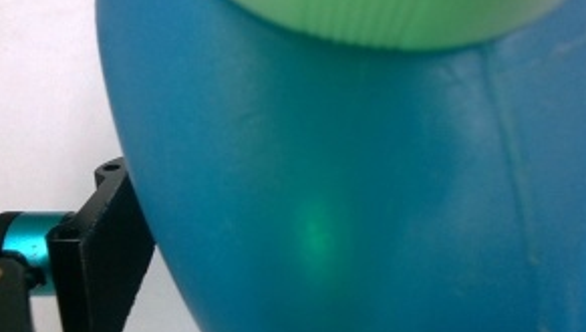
1. I'm wondering how far the point at <57, 97> is from the point at <71, 292>.
A. 17.1 cm
B. 35.0 cm
C. 8.4 cm
A. 17.1 cm
2. Which sits further from the lens, the point at <71, 292> or the point at <47, 37>?
A. the point at <71, 292>
B. the point at <47, 37>
B. the point at <47, 37>
3. Quick sanity check: the point at <103, 127> more than 10 cm out from the camera?
A. Yes
B. No
A. Yes
